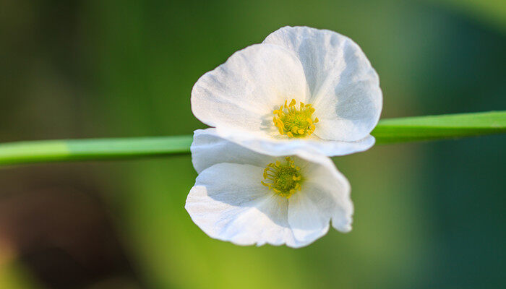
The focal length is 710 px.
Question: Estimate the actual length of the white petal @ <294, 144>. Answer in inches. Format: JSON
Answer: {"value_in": 0.9}

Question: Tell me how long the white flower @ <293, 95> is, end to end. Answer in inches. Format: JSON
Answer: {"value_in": 1.2}

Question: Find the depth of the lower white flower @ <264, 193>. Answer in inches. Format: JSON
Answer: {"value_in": 4.6}

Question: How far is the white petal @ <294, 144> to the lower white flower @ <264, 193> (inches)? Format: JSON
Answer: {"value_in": 0.6}

